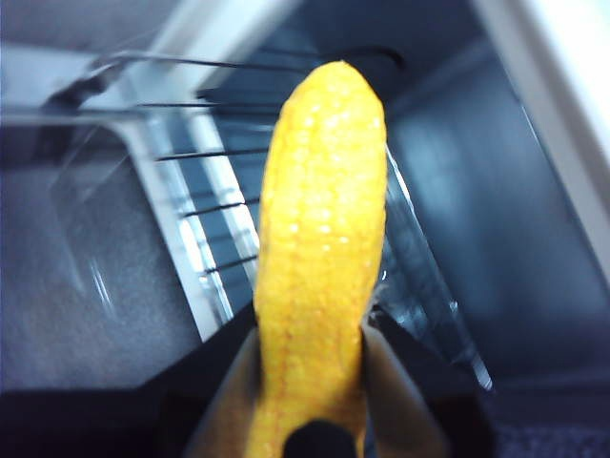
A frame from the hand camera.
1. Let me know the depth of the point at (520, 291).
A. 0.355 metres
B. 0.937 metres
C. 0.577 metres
A. 0.355 metres
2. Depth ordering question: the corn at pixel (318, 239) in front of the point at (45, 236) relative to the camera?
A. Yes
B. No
A. Yes
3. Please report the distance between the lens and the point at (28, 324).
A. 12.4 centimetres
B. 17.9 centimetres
B. 17.9 centimetres
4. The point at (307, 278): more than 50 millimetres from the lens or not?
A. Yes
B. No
A. Yes
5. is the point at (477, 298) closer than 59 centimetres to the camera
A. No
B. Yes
B. Yes
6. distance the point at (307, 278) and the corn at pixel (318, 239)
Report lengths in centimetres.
1.0 centimetres.
